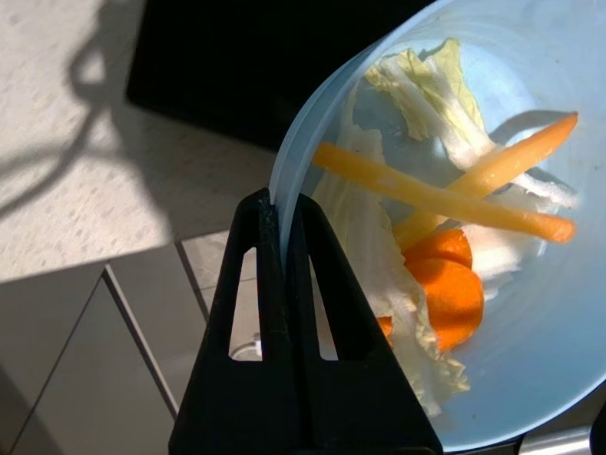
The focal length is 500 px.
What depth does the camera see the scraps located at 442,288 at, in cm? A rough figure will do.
Somewhere near 16 cm.

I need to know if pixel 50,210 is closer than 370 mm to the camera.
yes

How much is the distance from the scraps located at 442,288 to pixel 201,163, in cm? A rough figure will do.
About 14 cm apart.

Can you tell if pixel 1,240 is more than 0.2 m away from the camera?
yes

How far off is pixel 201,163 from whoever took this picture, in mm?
Estimated at 253 mm.

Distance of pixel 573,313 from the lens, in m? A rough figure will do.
It's 0.17 m away.

